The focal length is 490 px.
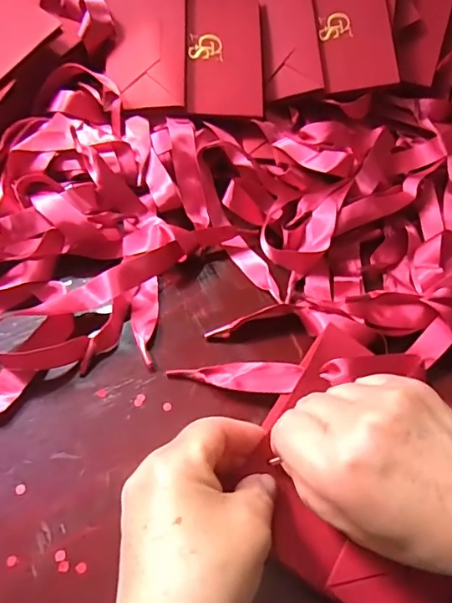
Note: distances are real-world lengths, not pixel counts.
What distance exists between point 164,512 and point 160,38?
1.329ft

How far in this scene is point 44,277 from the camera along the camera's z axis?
1.170ft

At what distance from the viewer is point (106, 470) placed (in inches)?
11.58

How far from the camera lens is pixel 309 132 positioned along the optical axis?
0.43 meters

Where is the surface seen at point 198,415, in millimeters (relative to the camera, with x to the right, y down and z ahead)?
(-18, 75, 319)

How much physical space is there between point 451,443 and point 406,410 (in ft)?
0.08

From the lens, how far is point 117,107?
0.42 m

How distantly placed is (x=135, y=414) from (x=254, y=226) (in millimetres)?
186

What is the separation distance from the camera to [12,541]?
268 millimetres

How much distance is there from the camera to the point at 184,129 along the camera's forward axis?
1.354 ft

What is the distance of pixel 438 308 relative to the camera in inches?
13.91

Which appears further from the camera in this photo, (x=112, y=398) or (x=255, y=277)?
(x=255, y=277)

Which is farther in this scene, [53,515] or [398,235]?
[398,235]

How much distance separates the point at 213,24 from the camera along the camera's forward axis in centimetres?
45.8

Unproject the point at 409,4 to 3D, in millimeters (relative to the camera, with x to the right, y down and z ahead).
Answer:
(191, -308, 496)

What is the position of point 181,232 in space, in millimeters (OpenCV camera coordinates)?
(-34, -52, 369)

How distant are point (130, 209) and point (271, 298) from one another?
14.0 centimetres

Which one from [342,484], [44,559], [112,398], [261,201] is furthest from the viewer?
[261,201]

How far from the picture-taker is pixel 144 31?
443 mm

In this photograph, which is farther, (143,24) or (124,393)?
(143,24)

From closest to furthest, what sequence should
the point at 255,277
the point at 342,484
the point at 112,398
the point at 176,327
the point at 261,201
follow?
1. the point at 342,484
2. the point at 112,398
3. the point at 176,327
4. the point at 255,277
5. the point at 261,201

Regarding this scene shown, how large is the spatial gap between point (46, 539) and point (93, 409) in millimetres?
77

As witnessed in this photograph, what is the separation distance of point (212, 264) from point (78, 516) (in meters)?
0.20
